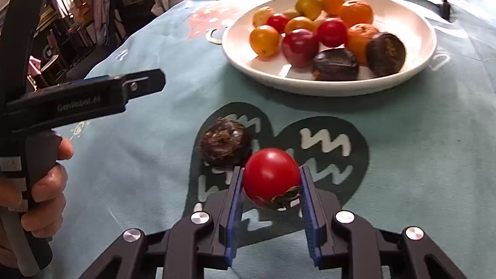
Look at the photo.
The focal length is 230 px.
Question: If the two objects were actually the same size, which would look bigger in the image, the red tomato near (271, 177) or the dark wrinkled fruit near (225, 141)?
Answer: The red tomato

Question: If the robot kept only the right half of the image, would the part of the white oval plate near (420, 34) still be visible?
Answer: Yes

